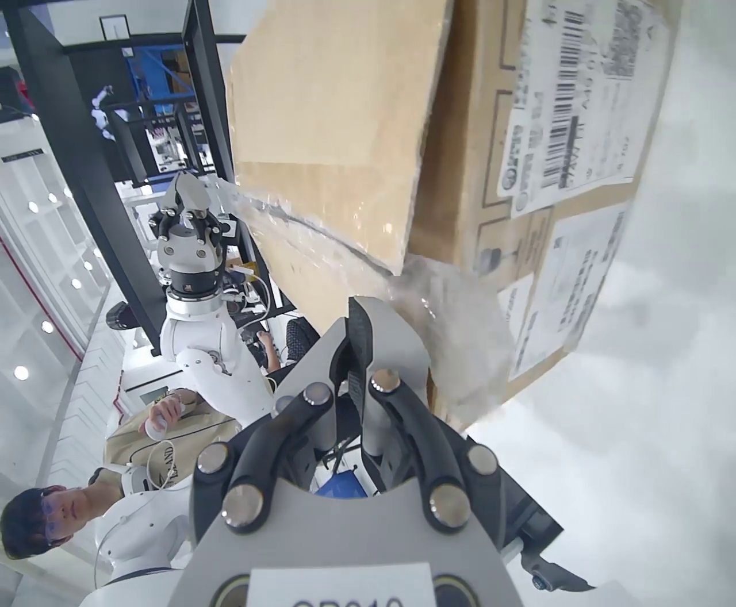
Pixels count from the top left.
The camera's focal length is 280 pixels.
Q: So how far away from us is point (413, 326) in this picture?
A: about 4.5 inches
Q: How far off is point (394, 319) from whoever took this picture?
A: about 4.0 inches
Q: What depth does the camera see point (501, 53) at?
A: about 2.9 inches
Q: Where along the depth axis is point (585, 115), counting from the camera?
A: about 4.2 inches
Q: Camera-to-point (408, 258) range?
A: about 4.4 inches
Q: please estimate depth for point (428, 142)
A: about 3.7 inches
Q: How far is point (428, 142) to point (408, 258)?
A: about 1.6 inches
